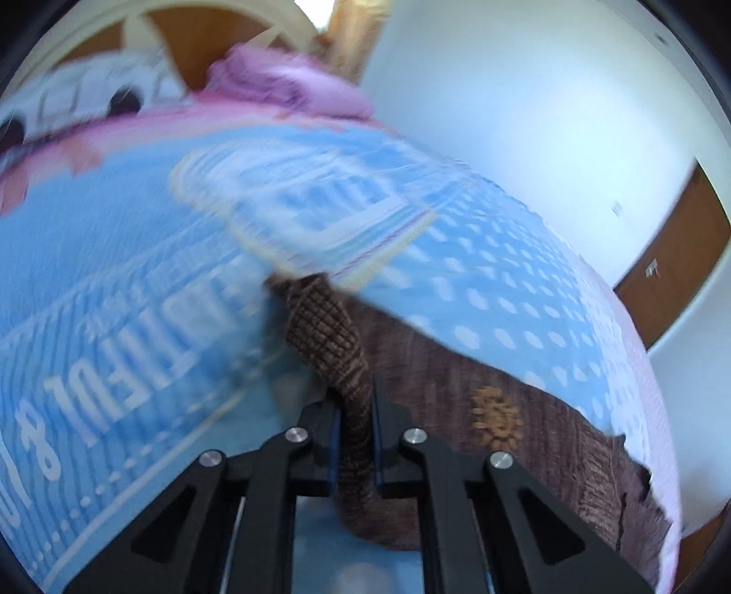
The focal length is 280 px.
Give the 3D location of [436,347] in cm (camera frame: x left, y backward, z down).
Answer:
(-6.1, -20.9, 2.8)

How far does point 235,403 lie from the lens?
0.403ft

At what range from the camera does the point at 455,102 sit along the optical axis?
153.6cm

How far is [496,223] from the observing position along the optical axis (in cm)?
53.2

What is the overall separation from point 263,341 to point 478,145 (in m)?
2.145

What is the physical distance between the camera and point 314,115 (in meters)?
0.655

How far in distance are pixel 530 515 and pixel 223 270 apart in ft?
0.660

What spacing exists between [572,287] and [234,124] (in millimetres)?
782

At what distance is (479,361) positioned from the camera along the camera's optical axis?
0.219 m

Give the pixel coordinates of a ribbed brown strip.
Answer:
(329, 329)

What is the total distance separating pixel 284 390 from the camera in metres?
0.139

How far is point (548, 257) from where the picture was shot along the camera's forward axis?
0.570 meters

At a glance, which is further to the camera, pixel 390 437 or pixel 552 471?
pixel 552 471

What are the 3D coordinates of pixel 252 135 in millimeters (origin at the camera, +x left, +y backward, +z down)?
(178, -380, -298)

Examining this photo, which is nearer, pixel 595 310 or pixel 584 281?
pixel 595 310

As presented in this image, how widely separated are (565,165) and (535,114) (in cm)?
42.7

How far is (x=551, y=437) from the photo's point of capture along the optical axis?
0.599 ft

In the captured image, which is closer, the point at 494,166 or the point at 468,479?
the point at 468,479
